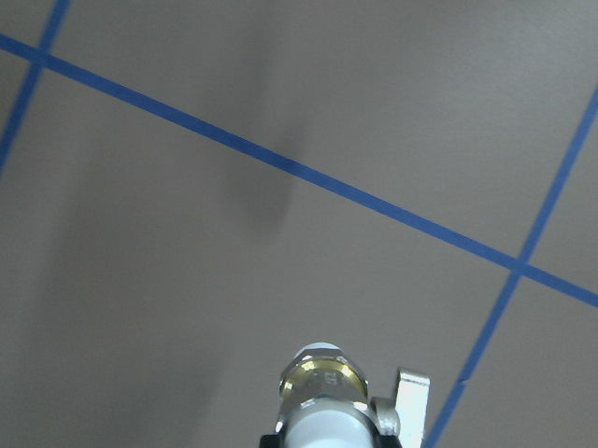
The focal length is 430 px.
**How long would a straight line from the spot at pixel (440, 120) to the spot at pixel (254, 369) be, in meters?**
0.243 meters

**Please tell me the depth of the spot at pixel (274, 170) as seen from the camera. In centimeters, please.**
32.9 centimeters

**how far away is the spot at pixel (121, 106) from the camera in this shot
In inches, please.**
12.5 inches

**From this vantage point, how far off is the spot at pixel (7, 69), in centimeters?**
31.1 centimeters

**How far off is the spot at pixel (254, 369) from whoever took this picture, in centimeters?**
34.6 centimeters

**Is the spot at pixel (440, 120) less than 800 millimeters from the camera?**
Yep

